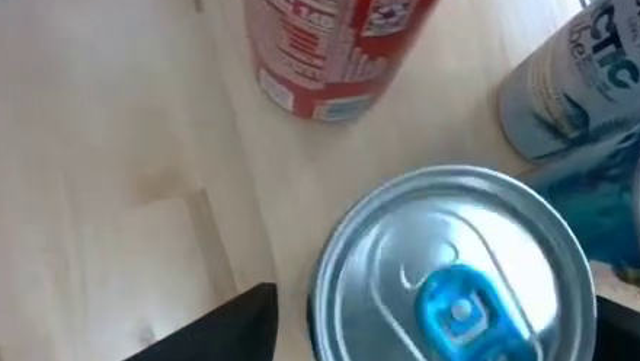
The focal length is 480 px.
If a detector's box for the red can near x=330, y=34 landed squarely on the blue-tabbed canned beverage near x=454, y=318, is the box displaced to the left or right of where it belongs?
right
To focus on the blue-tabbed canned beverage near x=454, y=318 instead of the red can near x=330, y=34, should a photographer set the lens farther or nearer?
nearer
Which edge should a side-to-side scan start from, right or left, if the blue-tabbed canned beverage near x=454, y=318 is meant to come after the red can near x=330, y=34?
left
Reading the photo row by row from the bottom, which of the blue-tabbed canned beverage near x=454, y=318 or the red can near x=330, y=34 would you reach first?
the blue-tabbed canned beverage
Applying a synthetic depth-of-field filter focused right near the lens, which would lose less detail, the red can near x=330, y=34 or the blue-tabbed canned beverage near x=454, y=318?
the blue-tabbed canned beverage
